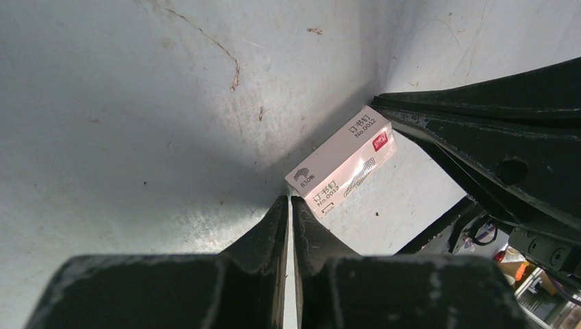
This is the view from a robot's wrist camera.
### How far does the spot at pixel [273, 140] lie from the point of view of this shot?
approximately 12.7 centimetres

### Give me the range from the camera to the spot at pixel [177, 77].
approximately 9.1 centimetres

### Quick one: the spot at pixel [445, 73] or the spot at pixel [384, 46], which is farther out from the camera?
the spot at pixel [445, 73]

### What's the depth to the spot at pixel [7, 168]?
approximately 7.8 centimetres

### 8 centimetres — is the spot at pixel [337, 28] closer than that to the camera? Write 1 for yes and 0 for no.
0

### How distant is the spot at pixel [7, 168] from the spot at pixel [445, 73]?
approximately 20.6 centimetres

